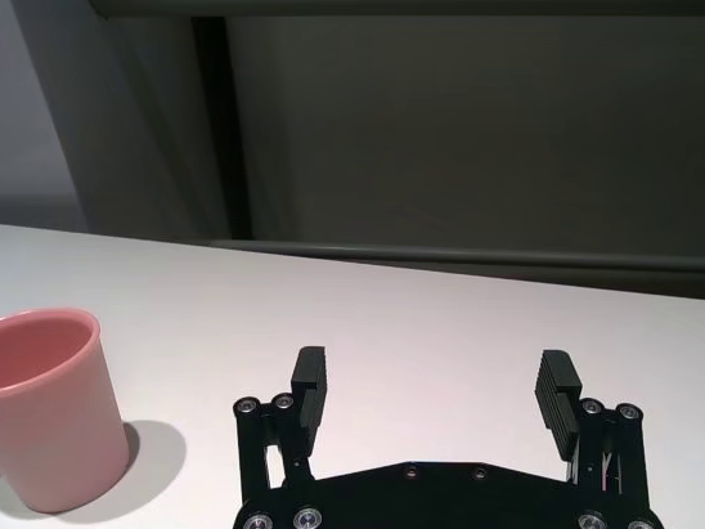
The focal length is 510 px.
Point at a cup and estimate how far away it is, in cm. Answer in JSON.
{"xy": [54, 430], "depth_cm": 22.6}
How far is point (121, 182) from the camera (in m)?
0.680
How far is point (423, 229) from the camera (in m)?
0.961
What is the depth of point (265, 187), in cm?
96.2
